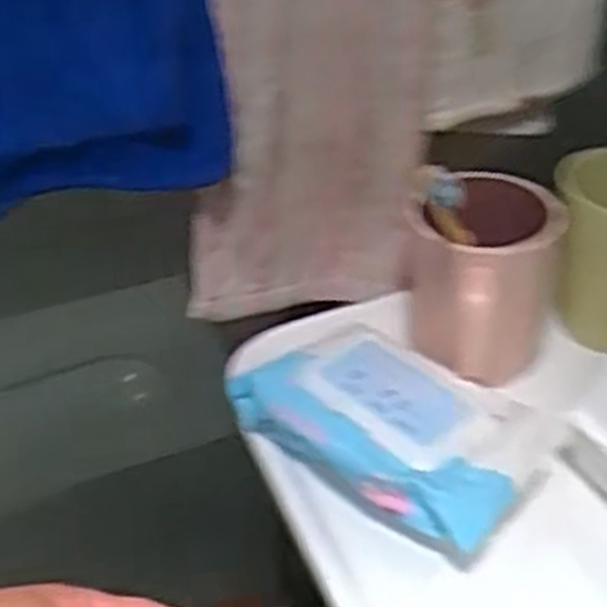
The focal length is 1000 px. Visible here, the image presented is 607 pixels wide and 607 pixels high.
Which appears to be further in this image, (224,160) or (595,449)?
(224,160)

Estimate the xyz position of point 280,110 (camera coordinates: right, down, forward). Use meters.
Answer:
(-0.014, -0.115, 0.584)

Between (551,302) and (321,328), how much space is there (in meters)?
0.165

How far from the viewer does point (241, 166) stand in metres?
0.581

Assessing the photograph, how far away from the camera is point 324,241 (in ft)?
2.168

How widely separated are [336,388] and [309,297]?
15.2 centimetres

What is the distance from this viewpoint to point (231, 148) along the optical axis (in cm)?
56.6

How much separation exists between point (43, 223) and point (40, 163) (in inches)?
40.84

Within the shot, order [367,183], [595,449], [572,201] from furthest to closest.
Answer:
1. [367,183]
2. [572,201]
3. [595,449]

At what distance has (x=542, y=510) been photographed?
51.6cm

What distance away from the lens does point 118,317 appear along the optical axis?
191.4cm

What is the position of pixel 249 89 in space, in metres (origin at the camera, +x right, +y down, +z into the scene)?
(-0.031, -0.122, 0.559)

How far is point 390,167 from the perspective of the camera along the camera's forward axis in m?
0.632

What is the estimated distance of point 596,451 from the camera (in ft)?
1.649

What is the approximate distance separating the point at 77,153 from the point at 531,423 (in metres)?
0.280

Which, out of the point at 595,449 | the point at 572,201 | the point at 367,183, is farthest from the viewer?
the point at 367,183

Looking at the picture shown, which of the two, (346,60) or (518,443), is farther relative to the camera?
(346,60)

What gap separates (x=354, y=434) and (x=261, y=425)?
0.058 metres

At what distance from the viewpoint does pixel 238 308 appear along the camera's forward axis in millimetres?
649

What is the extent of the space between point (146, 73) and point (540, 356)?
0.287 m

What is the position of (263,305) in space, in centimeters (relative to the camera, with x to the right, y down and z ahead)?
(-2.7, 0.1, 65.7)

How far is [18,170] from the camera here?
1.786 ft
